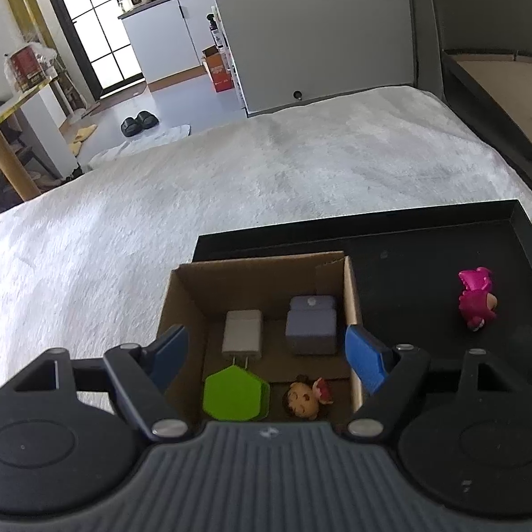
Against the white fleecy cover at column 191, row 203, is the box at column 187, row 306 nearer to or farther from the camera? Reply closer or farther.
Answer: closer
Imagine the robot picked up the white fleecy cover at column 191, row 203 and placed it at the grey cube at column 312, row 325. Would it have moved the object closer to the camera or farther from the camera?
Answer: closer
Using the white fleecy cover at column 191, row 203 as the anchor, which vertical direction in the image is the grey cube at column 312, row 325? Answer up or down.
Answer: down
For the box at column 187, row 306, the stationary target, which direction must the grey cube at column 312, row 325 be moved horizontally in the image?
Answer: left
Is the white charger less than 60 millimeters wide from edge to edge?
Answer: yep
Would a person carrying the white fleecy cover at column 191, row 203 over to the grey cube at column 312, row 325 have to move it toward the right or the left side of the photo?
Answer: right
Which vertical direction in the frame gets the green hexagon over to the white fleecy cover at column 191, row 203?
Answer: up
